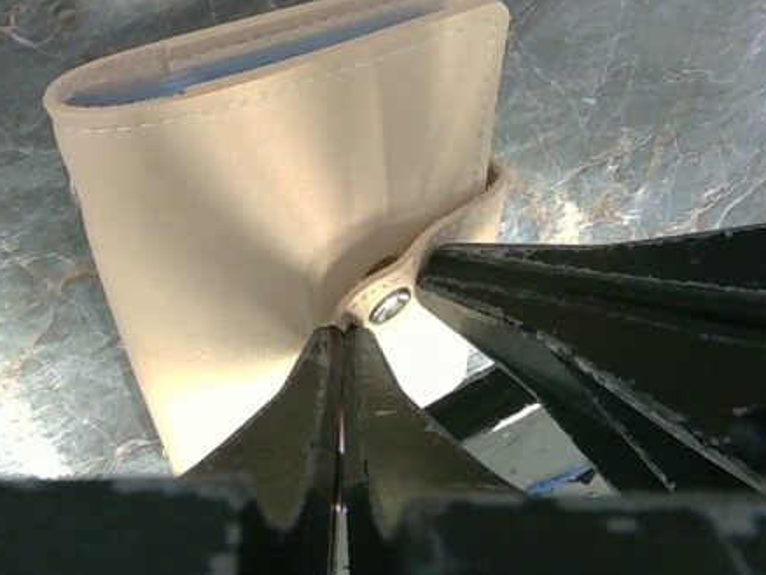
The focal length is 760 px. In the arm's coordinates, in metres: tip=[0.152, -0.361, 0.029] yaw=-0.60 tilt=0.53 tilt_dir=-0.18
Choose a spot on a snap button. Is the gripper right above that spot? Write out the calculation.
Snap button: pixel (394, 301)
Going straight down, the gripper lands at: (295, 282)
Offset right in the image ≈ 0.011 m
Offset up in the image ≈ 0.007 m (measured parallel to the ground, though from here the point appears below the landing spot)
Image right, in the arm's axes = (cos(yaw), sin(yaw)) = (cos(-0.60), sin(-0.60)) = (0.825, -0.565)
Image up, in the arm's axes = (-sin(yaw), cos(yaw)) = (0.565, 0.825)
Move = offset right × image right + offset up × image up = 0.011 × (0.825, -0.565) + 0.007 × (0.565, 0.825) = (0.013, 0.000) m
New position = tip + move = (0.152, -0.361) + (0.013, 0.000) = (0.165, -0.361) m
Distance to move = √(0.013² + 0.000²) = 0.013 m
Lined up (within 0.02 m)? 0.013 < 0.02, so yes
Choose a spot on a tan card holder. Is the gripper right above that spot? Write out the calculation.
Tan card holder: pixel (277, 137)
Going straight down, the gripper lands at: (295, 282)
Offset right in the image ≈ -0.010 m
Offset up in the image ≈ 0.049 m
Image right, in the arm's axes = (cos(yaw), sin(yaw)) = (cos(-0.60), sin(-0.60)) = (0.825, -0.565)
Image up, in the arm's axes = (-sin(yaw), cos(yaw)) = (0.565, 0.825)
Move = offset right × image right + offset up × image up = -0.010 × (0.825, -0.565) + 0.049 × (0.565, 0.825) = (0.019, 0.046) m
New position = tip + move = (0.152, -0.361) + (0.019, 0.046) = (0.171, -0.315) m
Distance to move = √(0.019² + 0.046²) = 0.050 m
Lined up (within 0.02 m)? 0.050 ≥ 0.02, so no
